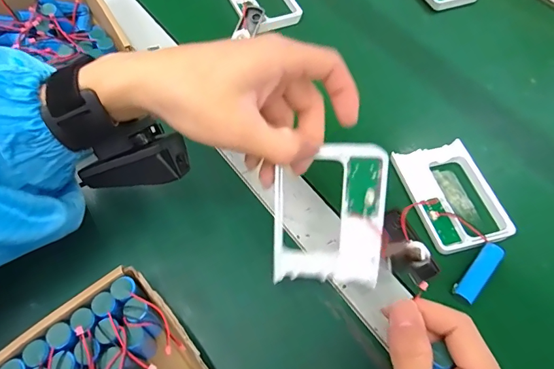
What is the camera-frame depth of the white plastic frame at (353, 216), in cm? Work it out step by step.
Edges: (335, 143), (335, 283)
Physical size across the line of sight ≈ 9.0 cm
Size in the image = 283 - 143 = 140 px
Focal length ≈ 410 px
Depth = focal length × physical size / size in the image = 410 × 9.0 / 140 = 26.4 cm
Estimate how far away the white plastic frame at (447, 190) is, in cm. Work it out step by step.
Edges: (422, 149), (472, 248)
Physical size across the line of sight ≈ 9.4 cm
Size in the image = √((472 - 422)² + (248 - 149)²) = 111 px
Depth = focal length × physical size / size in the image = 410 × 9.4 / 111 = 34.7 cm
